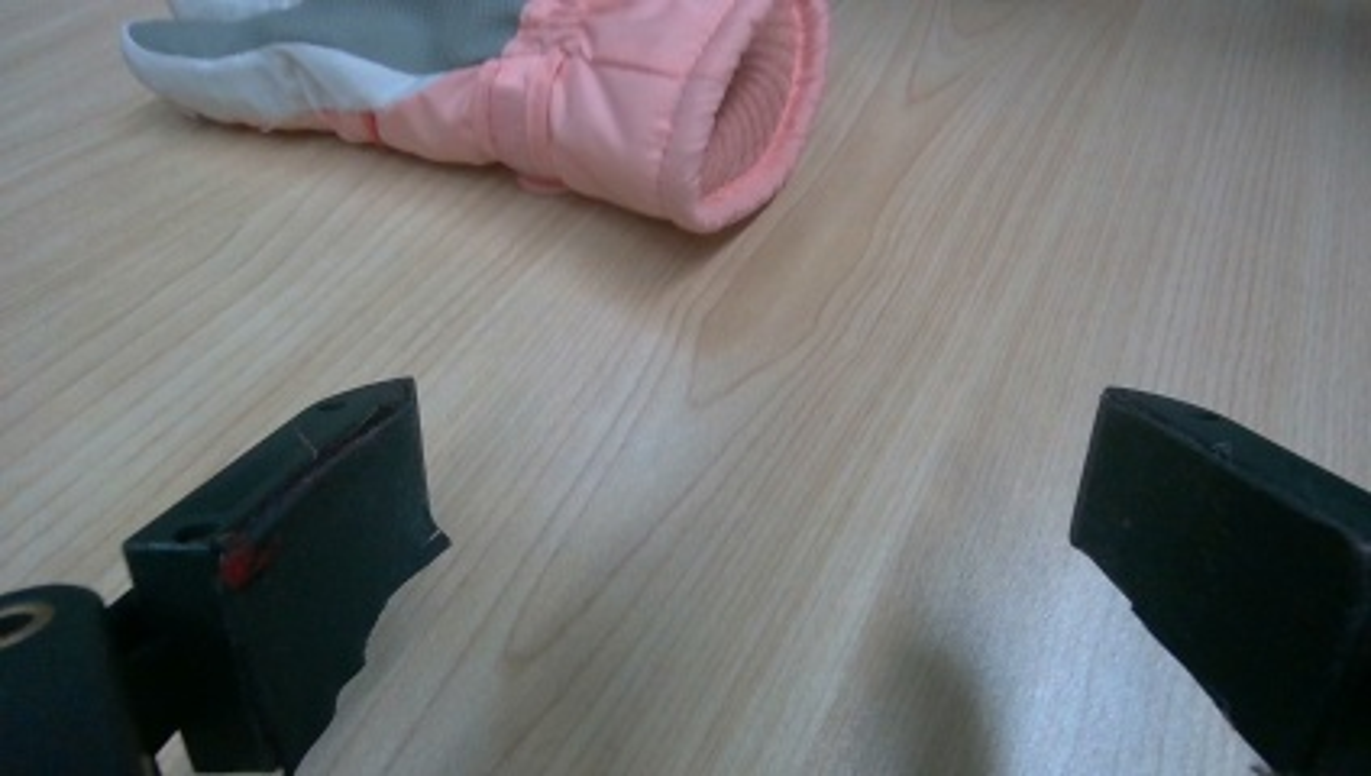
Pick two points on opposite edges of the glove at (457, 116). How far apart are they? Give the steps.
True span ≈ 16.9 cm
Opposite edges: (208, 116), (809, 116)
Span in the image = 809 - 208 = 601 px
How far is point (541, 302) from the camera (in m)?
0.16
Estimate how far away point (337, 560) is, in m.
0.07
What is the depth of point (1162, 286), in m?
0.16
